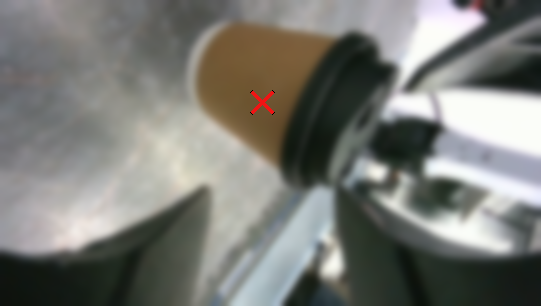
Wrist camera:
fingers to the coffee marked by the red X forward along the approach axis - 2 cm
